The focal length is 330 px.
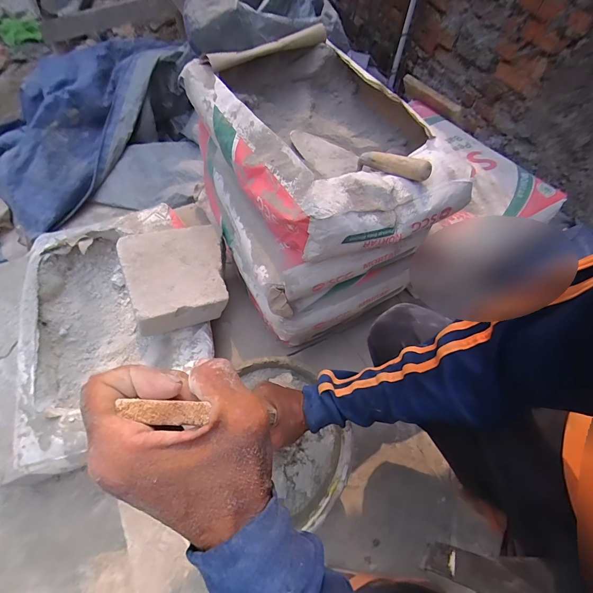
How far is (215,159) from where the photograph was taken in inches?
29.54

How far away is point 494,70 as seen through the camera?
1.155 m

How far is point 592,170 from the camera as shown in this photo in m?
0.973

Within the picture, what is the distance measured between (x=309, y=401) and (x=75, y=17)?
1.922 metres

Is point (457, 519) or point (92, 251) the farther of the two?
point (92, 251)

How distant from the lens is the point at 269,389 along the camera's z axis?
1.423ft

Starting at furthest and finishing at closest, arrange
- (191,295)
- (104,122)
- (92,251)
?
1. (104,122)
2. (92,251)
3. (191,295)

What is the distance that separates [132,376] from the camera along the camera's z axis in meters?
0.174

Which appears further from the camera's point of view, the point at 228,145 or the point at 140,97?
the point at 140,97

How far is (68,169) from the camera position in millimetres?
1270

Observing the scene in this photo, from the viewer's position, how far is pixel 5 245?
1227 millimetres

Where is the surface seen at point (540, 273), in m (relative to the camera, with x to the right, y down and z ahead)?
(0.756, -0.070, 1.010)

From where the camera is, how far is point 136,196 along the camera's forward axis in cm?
139.9

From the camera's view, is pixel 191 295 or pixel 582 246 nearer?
pixel 191 295

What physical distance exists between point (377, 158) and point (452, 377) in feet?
1.346

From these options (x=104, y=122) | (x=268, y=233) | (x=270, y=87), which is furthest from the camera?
(x=104, y=122)

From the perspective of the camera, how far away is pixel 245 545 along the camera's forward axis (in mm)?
160

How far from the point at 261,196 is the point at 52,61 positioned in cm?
149.1

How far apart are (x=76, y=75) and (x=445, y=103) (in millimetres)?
1434

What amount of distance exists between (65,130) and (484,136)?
1.635 metres

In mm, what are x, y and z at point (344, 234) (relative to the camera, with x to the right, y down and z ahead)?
(75, -98, 513)

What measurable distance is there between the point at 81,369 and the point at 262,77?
2.589 feet

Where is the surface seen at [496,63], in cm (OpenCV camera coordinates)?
(69.6, -81.0, 113.5)
